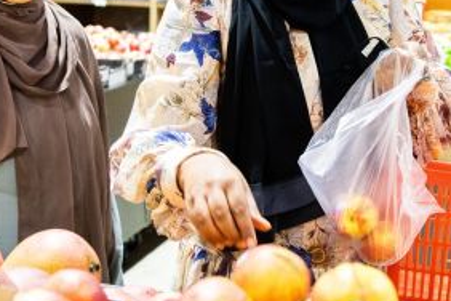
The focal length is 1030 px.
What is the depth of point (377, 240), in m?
1.84
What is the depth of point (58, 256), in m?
1.49
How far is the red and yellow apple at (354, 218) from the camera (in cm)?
185.0
